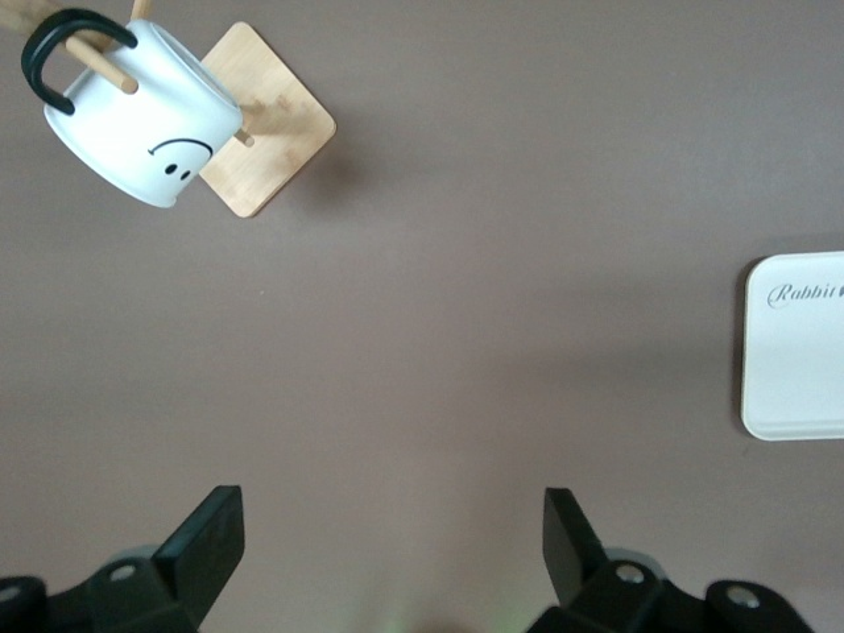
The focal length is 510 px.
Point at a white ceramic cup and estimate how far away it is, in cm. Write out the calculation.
Location: (148, 139)
Edges: (93, 169), (200, 63)
Apparent size = sqrt((200 - 93)**2 + (169 - 63)**2) = 151 px
Real size ~ 9.5 cm
Depth = focal length * real size / apparent size = 510 * 9.5 / 151 = 32.1 cm
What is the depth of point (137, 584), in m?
0.100
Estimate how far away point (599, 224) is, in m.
0.585
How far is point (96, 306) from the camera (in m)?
0.643
